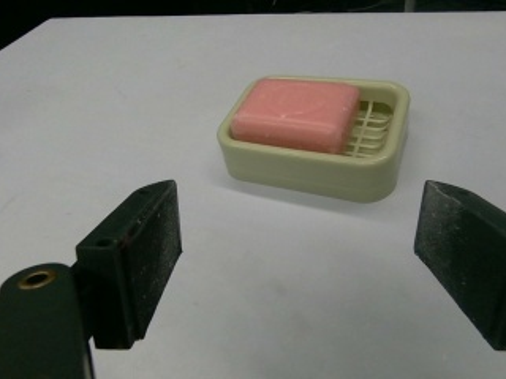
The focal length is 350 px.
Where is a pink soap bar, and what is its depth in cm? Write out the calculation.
Location: (294, 114)
Endpoints: (239, 107), (353, 119)
Span in the image = √((353 − 239)² + (119 − 107)²) = 115 px
Real span ≈ 7.6 cm
Depth = focal length × real span ÷ span in the image = 350 × 7.6 ÷ 115 = 23.1 cm
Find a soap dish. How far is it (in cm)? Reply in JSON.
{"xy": [353, 176], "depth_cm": 20.5}
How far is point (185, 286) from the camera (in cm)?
20.6
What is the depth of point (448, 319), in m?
0.165
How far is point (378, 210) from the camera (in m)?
0.212
